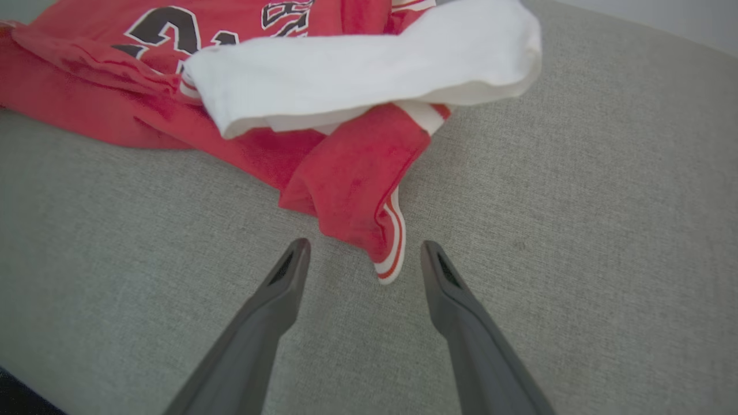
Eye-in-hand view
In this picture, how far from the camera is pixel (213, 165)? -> The camera is 178 millimeters from pixel (213, 165).
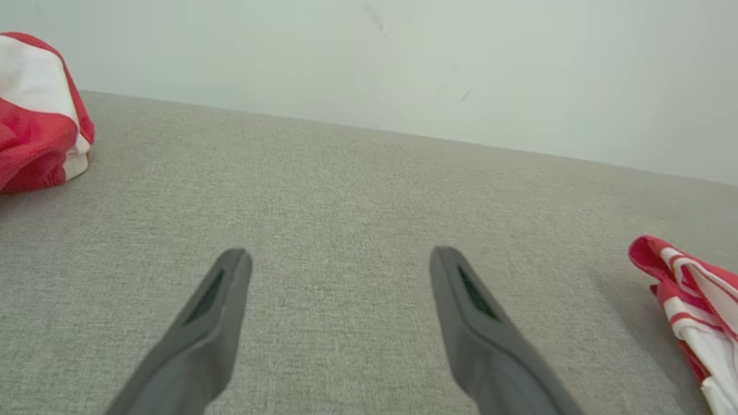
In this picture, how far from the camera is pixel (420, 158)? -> The camera is 399 millimeters from pixel (420, 158).
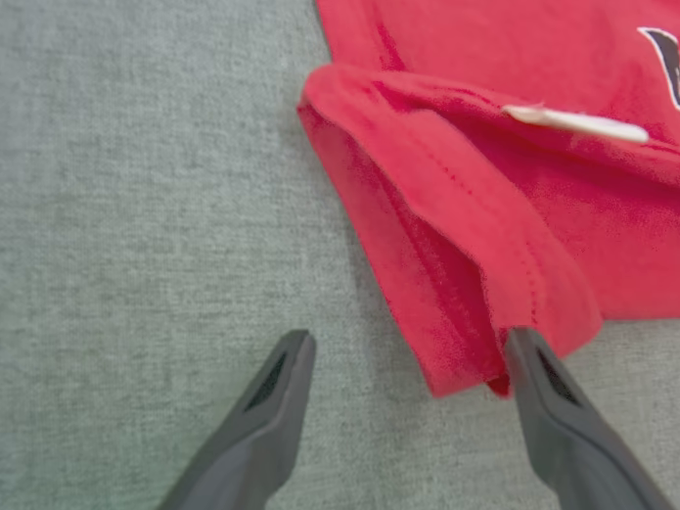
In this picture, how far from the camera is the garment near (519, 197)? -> The camera is 116 millimeters from the garment near (519, 197).
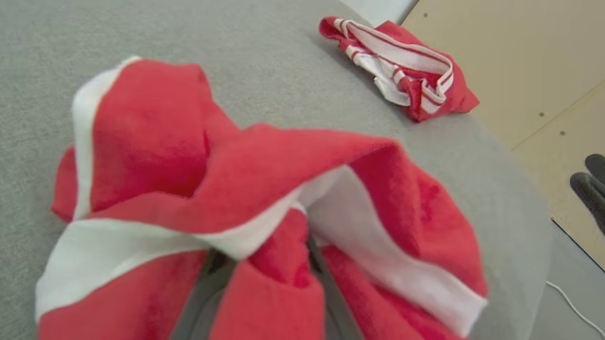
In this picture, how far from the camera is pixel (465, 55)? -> The camera is 1181 millimeters from pixel (465, 55).
